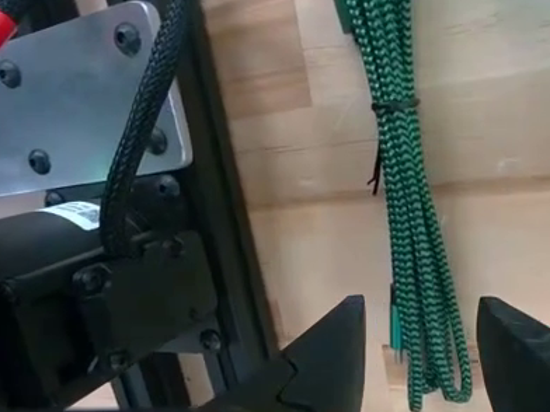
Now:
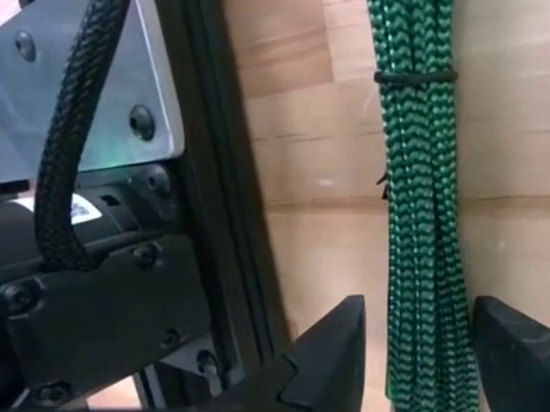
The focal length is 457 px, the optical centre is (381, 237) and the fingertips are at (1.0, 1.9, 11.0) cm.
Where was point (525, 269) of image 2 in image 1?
[464, 235]
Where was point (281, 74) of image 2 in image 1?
[264, 101]
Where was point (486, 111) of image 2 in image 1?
[430, 126]
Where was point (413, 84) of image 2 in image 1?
[399, 109]
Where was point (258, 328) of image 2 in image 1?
[250, 308]
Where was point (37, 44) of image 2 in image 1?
[23, 72]
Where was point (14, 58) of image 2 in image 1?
out of view
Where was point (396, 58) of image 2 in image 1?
[387, 92]
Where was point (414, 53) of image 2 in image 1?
[396, 88]
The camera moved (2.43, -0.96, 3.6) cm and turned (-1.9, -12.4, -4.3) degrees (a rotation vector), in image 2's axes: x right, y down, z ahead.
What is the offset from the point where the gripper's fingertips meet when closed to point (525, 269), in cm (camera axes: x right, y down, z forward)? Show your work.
Same point in image 1: (464, 235)
Lens distortion: small
With the camera's turn undone = (464, 235) rotated by (1.9, 12.4, 4.3) degrees = (573, 230)
Disparity in x = 573 - 525 = 48 px
Pixels from centre = 573 - 381 = 192 px
Depth = (focal length * move right - pixels from centre * move ahead) / disparity = (457 * 2.43 - 192 * 3.6) / 48 = (1110.51 - 691.2) / 48 = 419.31 / 48 = 8.7 cm
Right of the camera = (x - centre x) * depth / focal length = (525 - 381) * 8.7 / 457 = 2.7 cm
Down from the camera = (y - centre y) * depth / focal length = (269 - 237) * 8.7 / 457 = 0.6 cm
Offset = (right, down, depth) - fingertips = (2.7, 0.6, 8.7) - (1.0, 1.9, 11.0) = (1.7, -1.3, -2.3) cm
Is that point where the fingertips would close? no
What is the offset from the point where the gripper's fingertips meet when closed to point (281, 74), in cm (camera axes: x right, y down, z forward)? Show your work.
Same point in image 1: (264, 101)
Lens distortion: small
With the camera's turn undone = (264, 101) rotated by (1.9, 12.4, 4.3) degrees = (375, 84)
Disparity in x = 375 - 281 = 94 px
Pixels from centre = 375 - 381 = -6 px
Depth = (focal length * move right - pixels from centre * move ahead) / disparity = (457 * 2.43 - (-6) * 3.6) / 94 = (1110.51 - (-21.6)) / 94 = 1132.11 / 94 = 12.0 cm
Right of the camera = (x - centre x) * depth / focal length = (281 - 381) * 12.0 / 457 = -2.6 cm
Down from the camera = (y - centre y) * depth / focal length = (74 - 237) * 12.0 / 457 = -4.3 cm
Offset = (right, down, depth) - fingertips = (-2.6, -4.3, 12.0) - (1.0, 1.9, 11.0) = (-3.6, -6.2, 1.0) cm
Is that point where the fingertips would close? no
